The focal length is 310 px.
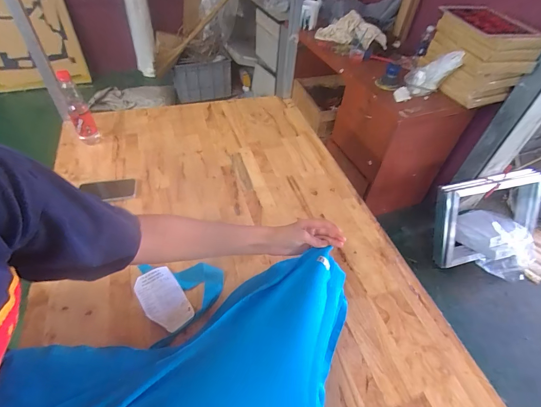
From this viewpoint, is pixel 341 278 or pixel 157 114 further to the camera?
pixel 157 114

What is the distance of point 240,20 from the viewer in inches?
100.57

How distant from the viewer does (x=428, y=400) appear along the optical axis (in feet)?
1.766

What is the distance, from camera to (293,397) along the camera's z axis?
1.577 ft

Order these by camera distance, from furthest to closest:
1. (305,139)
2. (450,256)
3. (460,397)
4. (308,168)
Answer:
1. (450,256)
2. (305,139)
3. (308,168)
4. (460,397)

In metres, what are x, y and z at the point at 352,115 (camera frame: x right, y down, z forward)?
(0.463, -0.495, 1.737)

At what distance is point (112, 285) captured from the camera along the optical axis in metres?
0.645

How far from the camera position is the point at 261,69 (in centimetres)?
261.9

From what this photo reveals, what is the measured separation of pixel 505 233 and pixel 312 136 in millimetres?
1374

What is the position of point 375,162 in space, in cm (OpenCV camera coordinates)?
(55.0, -21.6, 161.6)

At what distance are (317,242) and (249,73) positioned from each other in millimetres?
2455

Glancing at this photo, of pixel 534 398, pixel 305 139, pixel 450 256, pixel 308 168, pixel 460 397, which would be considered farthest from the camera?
pixel 450 256

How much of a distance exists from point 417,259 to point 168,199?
1.477m

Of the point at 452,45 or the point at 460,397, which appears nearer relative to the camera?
the point at 460,397

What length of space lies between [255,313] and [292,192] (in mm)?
394

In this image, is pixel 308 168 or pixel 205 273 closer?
pixel 205 273

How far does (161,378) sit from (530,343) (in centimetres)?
180.5

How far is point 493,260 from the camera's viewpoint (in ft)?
5.558

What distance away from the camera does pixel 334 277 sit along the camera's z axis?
627mm

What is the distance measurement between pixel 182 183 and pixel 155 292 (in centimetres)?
33.7

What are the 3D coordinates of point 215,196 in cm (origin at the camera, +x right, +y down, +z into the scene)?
(-15.0, -2.0, 83.6)

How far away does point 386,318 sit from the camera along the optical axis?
632 mm

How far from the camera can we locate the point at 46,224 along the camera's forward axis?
0.987 ft
